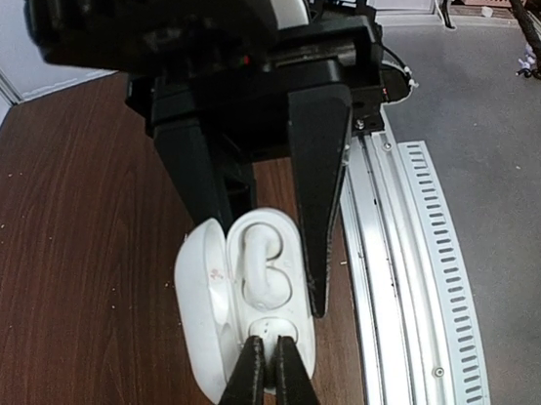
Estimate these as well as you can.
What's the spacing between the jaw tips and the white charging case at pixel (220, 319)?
Something like 0.8 inches.
